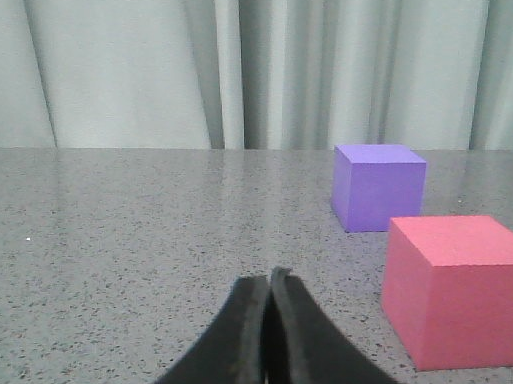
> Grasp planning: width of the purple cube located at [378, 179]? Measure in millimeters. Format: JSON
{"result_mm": 77}
